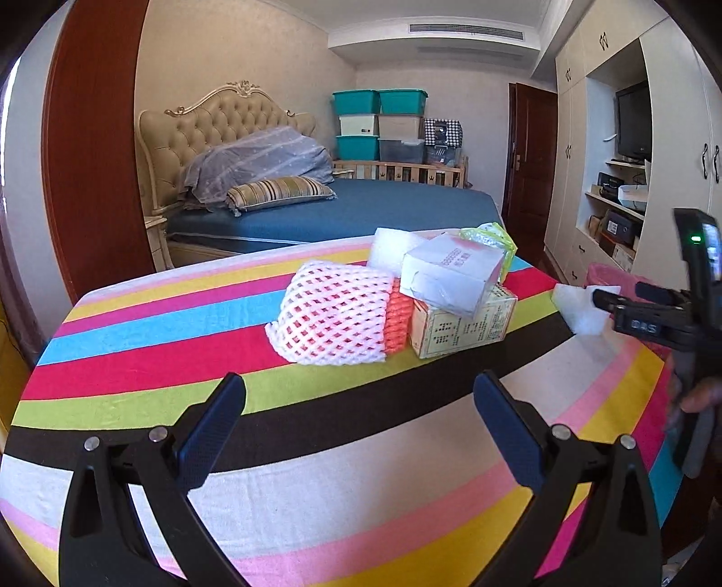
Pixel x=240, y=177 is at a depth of 148.1 cm.
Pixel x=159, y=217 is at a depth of 124.1 cm.
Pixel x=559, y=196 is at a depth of 205.2 cm.
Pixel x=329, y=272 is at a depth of 22.6 cm.
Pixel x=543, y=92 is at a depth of 231.3 cm.
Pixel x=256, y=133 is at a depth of 171.1 cm.
